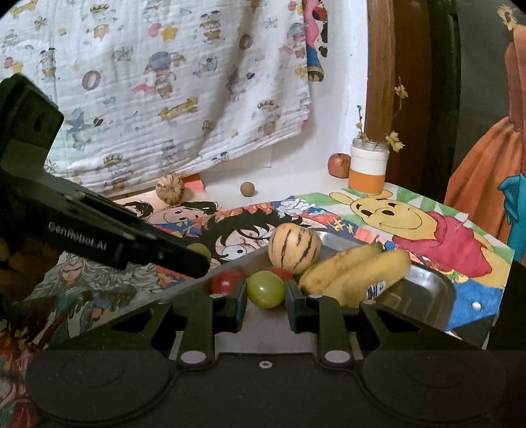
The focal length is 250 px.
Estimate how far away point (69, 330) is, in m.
0.148
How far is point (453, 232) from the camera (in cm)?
32.4
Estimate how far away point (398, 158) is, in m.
0.537
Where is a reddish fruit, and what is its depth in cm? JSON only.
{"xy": [338, 164], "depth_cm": 54.8}
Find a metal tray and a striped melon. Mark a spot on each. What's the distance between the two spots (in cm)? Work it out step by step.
Metal tray: at (437, 286), depth ≈ 19.7 cm
Striped melon: at (294, 248), depth ≈ 22.3 cm
Difference across the image ≈ 15.1 cm
Depth difference = 22.3 − 19.7 = 2.6 cm
Straight-line distance = √(difference across the image² + depth difference²) = √(15.1² + 2.6²) = 15.3 cm
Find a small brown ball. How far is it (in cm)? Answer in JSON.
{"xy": [247, 189], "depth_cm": 43.8}
